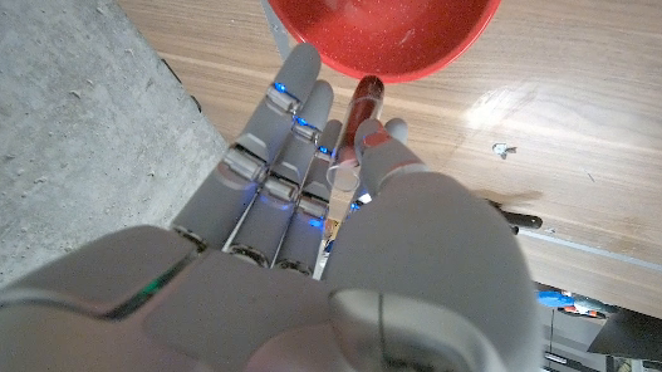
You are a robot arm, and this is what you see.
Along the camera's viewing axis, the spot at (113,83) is 38.7 cm out.
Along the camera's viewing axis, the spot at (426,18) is 22.6 cm out.
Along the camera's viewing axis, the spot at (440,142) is 37.0 cm out.
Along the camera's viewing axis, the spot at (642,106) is 23.5 cm out.
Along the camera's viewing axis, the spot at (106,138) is 39.2 cm out.
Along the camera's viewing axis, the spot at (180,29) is 36.8 cm out.
